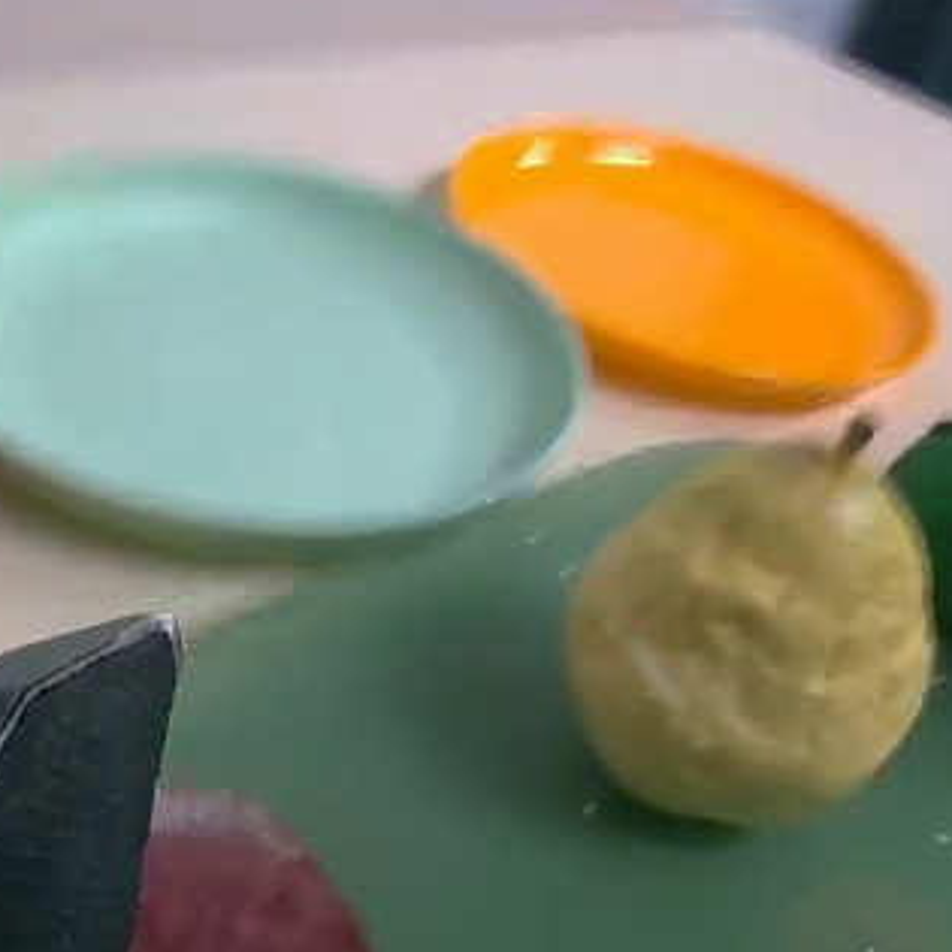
| nearer item, the yellow fruit vs the mint green plate near (222, 349) | The yellow fruit. |
| the yellow fruit width, estimated | 7.2 centimetres. |
